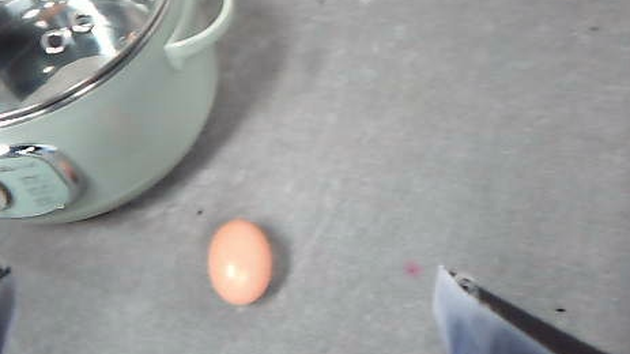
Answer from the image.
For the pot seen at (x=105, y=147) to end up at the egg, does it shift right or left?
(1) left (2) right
2
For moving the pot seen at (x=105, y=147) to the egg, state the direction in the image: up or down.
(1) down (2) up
1
